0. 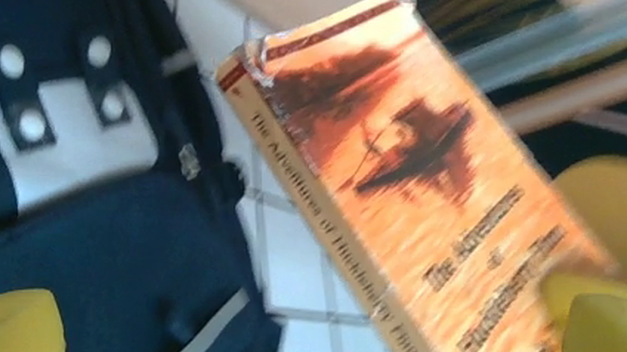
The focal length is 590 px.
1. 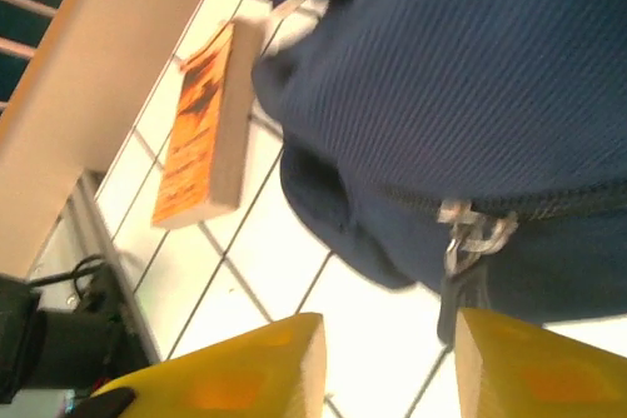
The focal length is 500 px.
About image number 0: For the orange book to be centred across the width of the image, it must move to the left.
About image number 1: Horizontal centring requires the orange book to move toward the right.
